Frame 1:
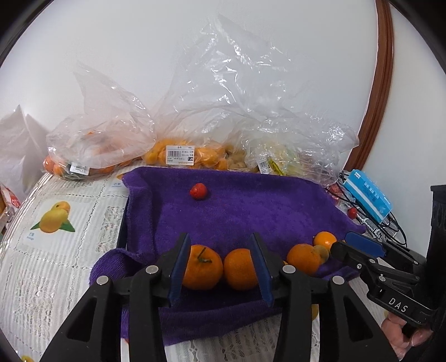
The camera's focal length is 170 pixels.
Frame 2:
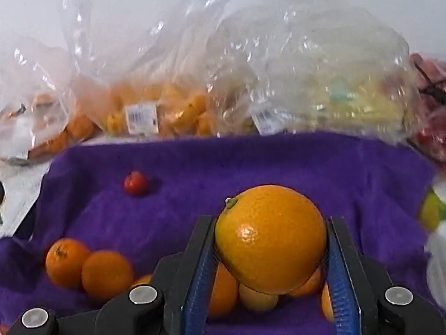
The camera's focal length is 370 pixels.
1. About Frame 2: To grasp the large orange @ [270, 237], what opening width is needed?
roughly 3.2 centimetres
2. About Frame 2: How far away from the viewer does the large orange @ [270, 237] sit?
I'd estimate 9.9 centimetres.
